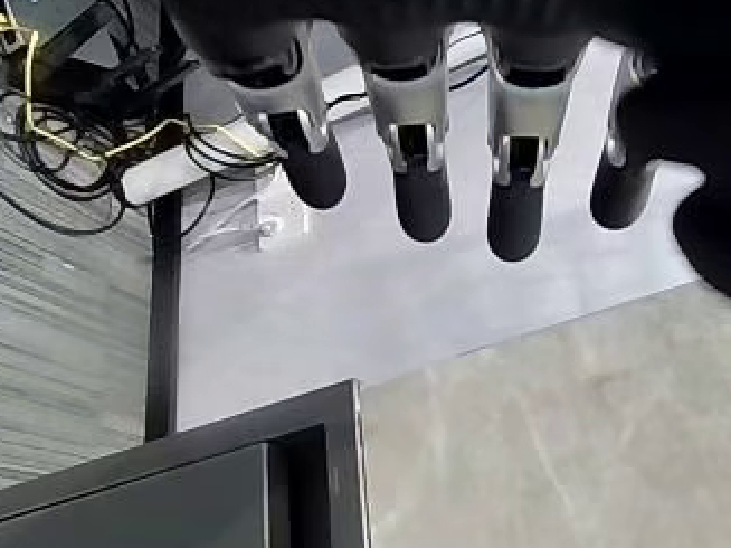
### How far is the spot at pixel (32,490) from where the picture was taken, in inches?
approximately 15.9 in

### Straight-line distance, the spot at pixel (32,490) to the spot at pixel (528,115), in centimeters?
approximately 36.8 cm

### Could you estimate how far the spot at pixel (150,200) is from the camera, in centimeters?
approximately 113.0 cm

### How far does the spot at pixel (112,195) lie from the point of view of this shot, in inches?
approximately 43.5 in

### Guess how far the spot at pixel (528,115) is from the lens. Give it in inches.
approximately 5.7 in

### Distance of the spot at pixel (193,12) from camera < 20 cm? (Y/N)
Y

